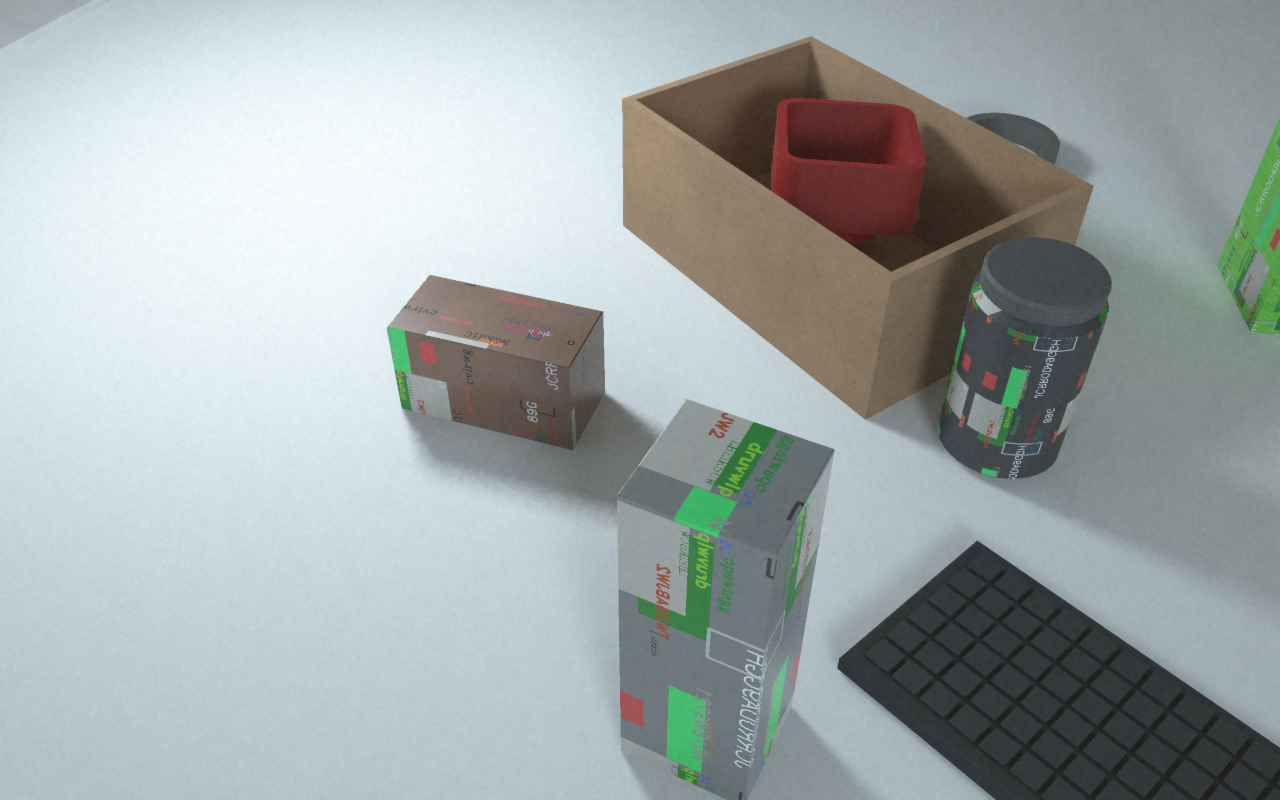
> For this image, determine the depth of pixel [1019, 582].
666 millimeters
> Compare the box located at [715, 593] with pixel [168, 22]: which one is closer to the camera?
the box located at [715, 593]
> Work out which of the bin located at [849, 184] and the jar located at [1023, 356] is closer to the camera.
the jar
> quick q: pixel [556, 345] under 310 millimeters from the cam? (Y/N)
N
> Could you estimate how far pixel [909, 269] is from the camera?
725 millimeters
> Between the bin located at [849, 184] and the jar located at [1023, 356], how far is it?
198 millimeters
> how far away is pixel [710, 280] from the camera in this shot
893 millimeters
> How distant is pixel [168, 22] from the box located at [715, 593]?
1109 millimeters
